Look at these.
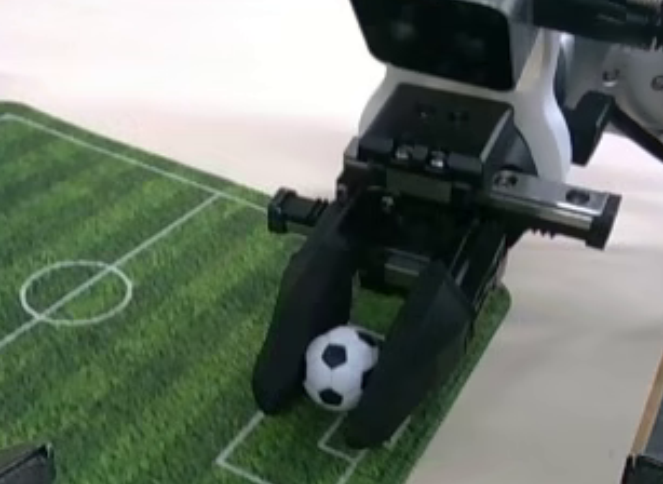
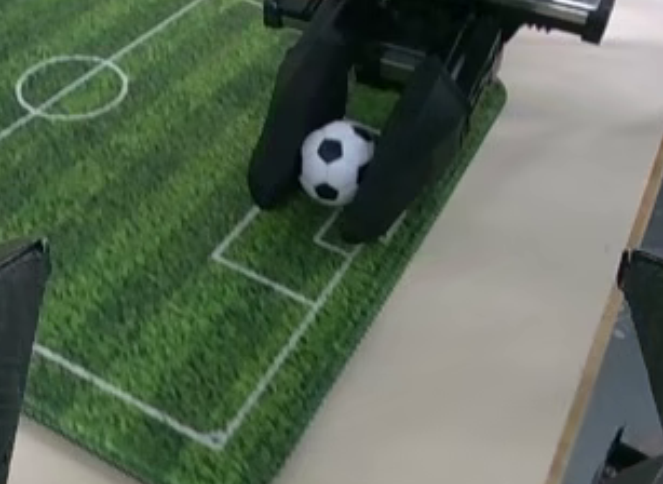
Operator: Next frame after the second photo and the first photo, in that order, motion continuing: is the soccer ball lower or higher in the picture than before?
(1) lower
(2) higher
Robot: 1
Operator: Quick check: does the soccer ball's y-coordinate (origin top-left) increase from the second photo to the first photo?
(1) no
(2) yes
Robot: 2
